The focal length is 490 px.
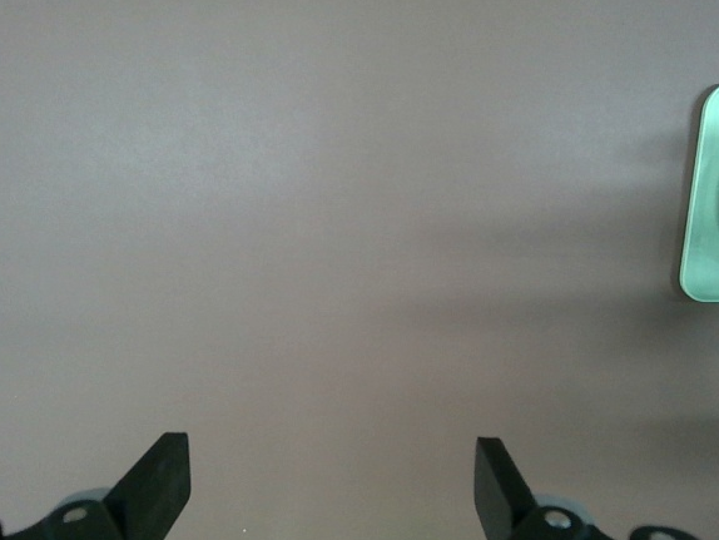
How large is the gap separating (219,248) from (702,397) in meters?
0.662

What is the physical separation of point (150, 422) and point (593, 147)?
2.161 ft

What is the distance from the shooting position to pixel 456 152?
583mm

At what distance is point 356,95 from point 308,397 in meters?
0.380

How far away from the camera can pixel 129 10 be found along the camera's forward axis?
55.3 cm

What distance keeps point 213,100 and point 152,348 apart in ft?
1.037

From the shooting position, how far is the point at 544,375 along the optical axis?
0.629 m

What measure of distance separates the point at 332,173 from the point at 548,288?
0.306 meters

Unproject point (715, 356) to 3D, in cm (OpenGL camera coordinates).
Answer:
(47.0, -11.4, -62.8)

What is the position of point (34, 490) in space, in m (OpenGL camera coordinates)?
(-0.439, -0.298, -0.647)

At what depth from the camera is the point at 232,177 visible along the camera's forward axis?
1.917ft

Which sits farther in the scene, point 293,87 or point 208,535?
point 208,535

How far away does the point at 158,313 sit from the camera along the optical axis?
61.0cm

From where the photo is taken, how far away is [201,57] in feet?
1.843

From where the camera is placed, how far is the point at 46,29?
0.555 m

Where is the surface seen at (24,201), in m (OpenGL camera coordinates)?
(-0.404, 0.083, -0.585)

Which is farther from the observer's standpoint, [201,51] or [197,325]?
[197,325]

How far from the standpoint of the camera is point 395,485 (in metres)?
0.651

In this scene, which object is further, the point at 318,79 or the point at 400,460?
the point at 400,460

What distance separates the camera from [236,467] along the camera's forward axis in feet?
2.115

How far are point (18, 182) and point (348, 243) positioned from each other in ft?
1.320
